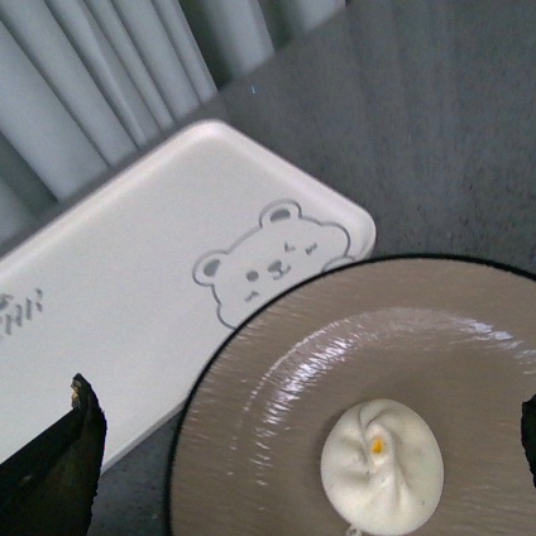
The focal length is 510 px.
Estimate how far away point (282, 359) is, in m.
0.275
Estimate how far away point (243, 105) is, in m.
0.535
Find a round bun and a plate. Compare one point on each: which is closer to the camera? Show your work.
Round bun: at (381, 468), depth ≈ 20.6 cm
Plate: at (489, 328), depth ≈ 24.8 cm
Compare the depths: 20.6 < 24.8
Answer: round bun
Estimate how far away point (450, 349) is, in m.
0.256
